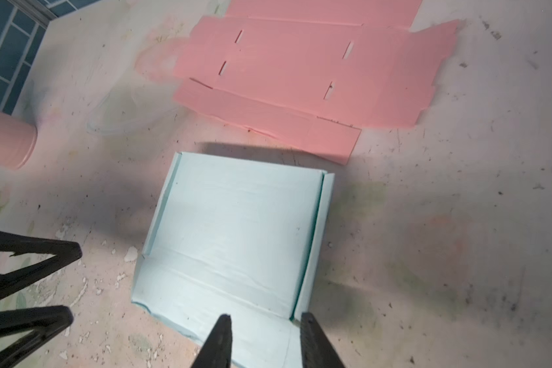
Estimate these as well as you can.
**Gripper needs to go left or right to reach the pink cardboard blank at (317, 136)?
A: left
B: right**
B: right

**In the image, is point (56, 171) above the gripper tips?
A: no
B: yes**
B: yes

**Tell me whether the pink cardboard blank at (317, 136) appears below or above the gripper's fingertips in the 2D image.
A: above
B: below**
A: above

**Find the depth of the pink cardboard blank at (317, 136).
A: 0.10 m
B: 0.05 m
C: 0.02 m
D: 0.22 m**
D: 0.22 m

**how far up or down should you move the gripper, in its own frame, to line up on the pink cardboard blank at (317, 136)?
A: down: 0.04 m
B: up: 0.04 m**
B: up: 0.04 m

